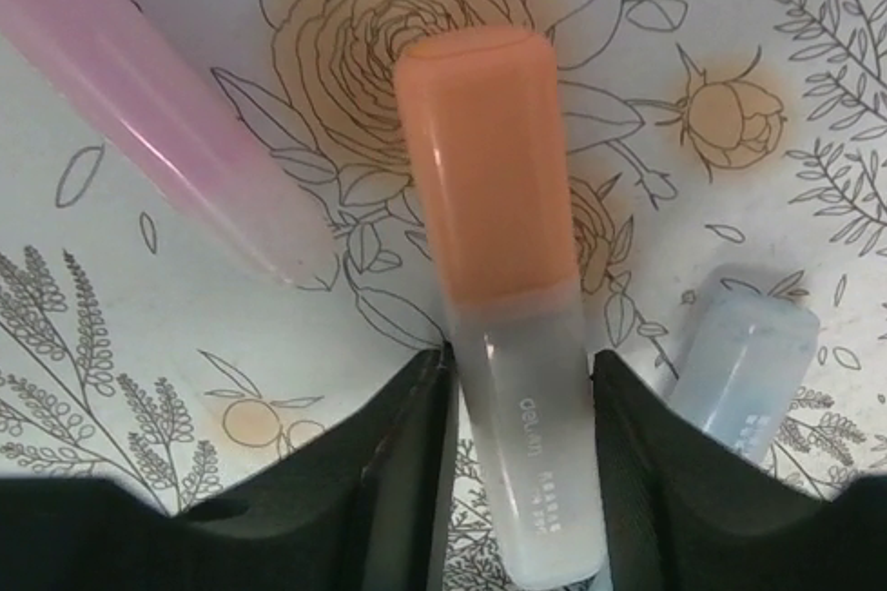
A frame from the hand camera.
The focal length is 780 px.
Do you know how wide the highlighter near 477,95 is?
-> 23 millimetres
distance from camera to the highlighter near 477,95?
(A) 170 millimetres (B) 73 millimetres (C) 259 millimetres (D) 111 millimetres
-> (D)
